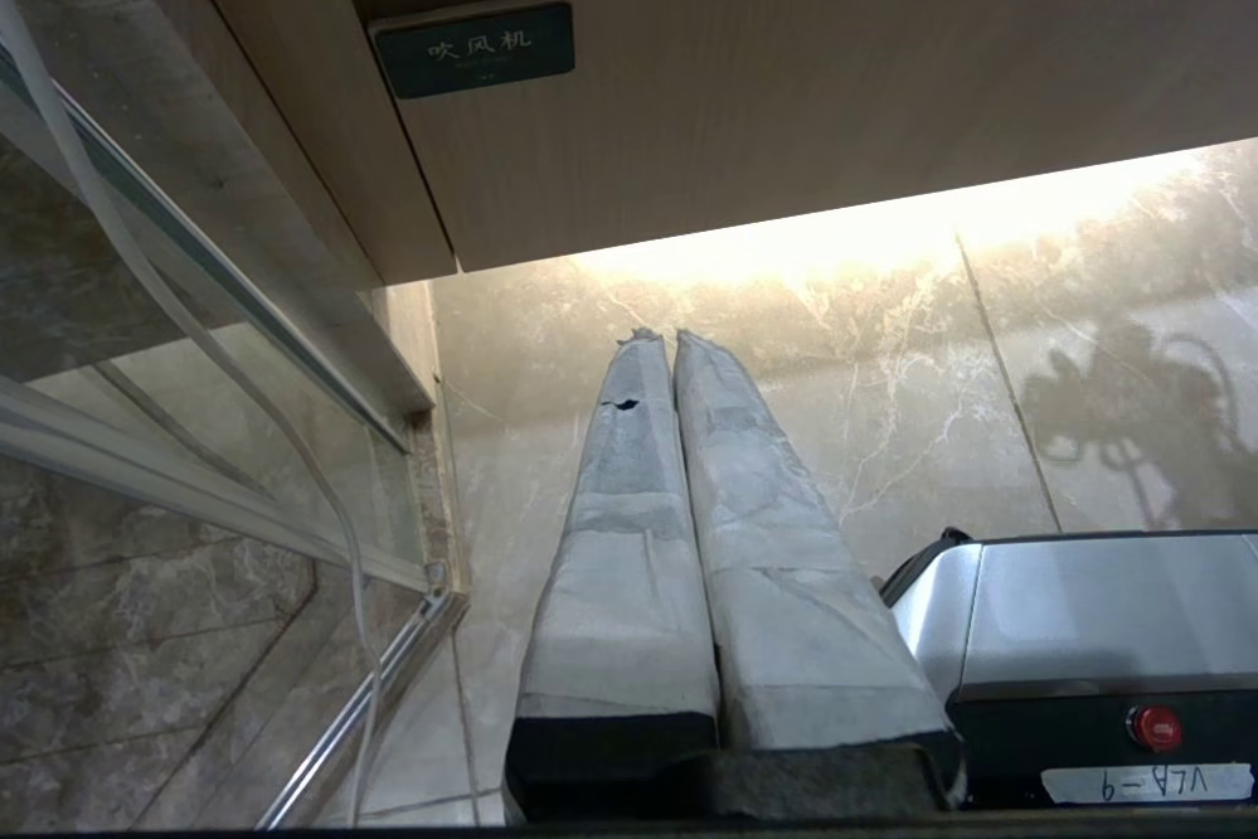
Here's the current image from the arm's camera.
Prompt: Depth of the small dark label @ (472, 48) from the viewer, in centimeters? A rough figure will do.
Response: 38cm

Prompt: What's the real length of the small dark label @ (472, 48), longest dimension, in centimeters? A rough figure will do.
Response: 9cm

